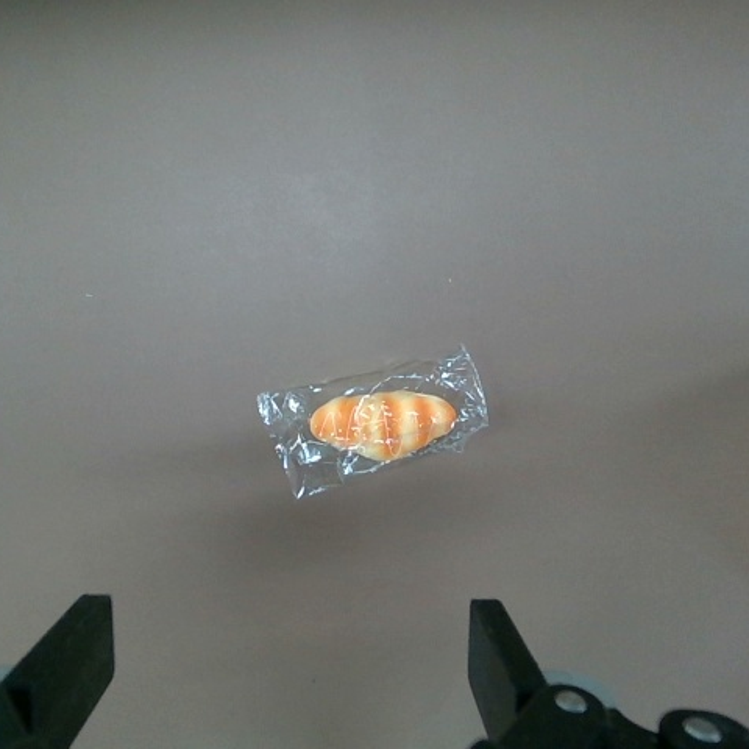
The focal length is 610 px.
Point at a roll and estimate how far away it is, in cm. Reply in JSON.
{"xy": [383, 422], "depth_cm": 54.0}
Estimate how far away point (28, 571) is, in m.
0.59
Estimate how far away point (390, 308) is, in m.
0.56
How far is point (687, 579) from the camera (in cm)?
60.1
